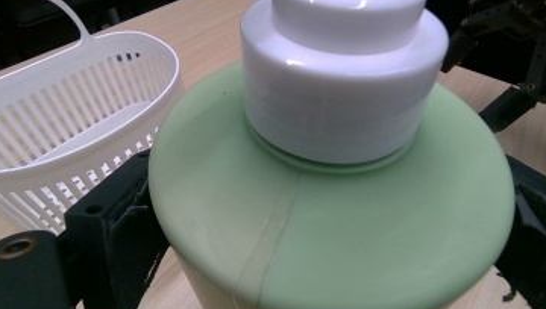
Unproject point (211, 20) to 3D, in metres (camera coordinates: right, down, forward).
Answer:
(-0.096, -0.211, 0.515)

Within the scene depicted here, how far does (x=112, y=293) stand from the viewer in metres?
0.067

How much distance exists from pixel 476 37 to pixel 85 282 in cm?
34.2

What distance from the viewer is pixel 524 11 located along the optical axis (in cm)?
23.5

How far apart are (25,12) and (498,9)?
1265mm

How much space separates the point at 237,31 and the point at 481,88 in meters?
0.341

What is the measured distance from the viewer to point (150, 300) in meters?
0.228

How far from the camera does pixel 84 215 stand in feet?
0.207

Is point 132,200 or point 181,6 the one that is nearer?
point 132,200

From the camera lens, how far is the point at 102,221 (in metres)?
0.063

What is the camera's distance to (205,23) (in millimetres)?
510

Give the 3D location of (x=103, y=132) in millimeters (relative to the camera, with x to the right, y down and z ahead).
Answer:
(-156, -21, 309)

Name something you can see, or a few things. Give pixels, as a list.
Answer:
- bottle [331,212]

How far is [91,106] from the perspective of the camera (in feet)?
0.955

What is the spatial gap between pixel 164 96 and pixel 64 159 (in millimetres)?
68

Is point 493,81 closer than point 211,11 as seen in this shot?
Yes

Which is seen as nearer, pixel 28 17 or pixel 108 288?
pixel 108 288

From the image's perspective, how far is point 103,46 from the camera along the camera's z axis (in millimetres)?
276
